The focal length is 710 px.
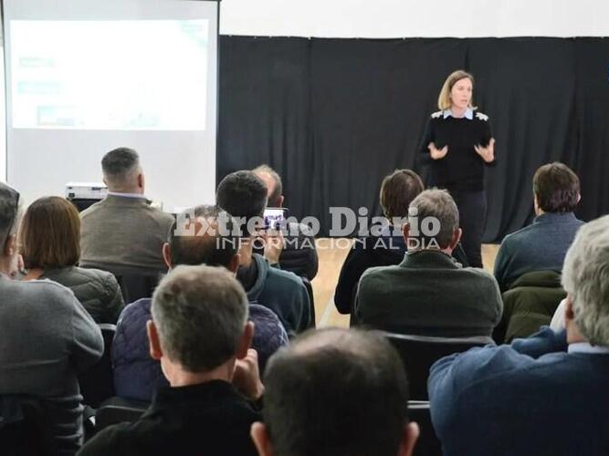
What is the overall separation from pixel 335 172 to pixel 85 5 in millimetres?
3562

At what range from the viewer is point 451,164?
489cm

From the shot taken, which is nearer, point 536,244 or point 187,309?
point 187,309

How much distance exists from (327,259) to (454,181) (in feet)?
7.50

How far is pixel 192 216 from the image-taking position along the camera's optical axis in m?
2.07

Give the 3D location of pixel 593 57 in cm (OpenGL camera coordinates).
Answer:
(304, 179, -745)

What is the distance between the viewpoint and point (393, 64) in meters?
7.71

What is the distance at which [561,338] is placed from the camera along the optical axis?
4.86 feet

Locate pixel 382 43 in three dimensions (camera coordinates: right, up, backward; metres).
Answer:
(0.84, 2.01, -7.70)

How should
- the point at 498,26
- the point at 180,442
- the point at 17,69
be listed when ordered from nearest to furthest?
the point at 180,442 → the point at 17,69 → the point at 498,26

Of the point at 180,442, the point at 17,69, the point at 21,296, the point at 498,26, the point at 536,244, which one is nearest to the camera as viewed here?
the point at 180,442

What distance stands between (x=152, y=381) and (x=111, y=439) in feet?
1.68

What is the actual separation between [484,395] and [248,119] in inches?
268

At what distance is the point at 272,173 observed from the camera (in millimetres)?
3847

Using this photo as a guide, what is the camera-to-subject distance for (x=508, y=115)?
761 centimetres

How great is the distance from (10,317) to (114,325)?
537mm

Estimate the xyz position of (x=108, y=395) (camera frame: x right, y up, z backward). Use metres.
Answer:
(-0.61, -0.52, -2.19)

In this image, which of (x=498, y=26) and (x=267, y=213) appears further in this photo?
(x=498, y=26)

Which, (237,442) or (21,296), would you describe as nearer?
(237,442)

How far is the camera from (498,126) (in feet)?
25.1

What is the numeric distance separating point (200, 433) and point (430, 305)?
124 centimetres

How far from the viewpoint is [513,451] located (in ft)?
4.43

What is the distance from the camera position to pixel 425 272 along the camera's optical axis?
90.4 inches
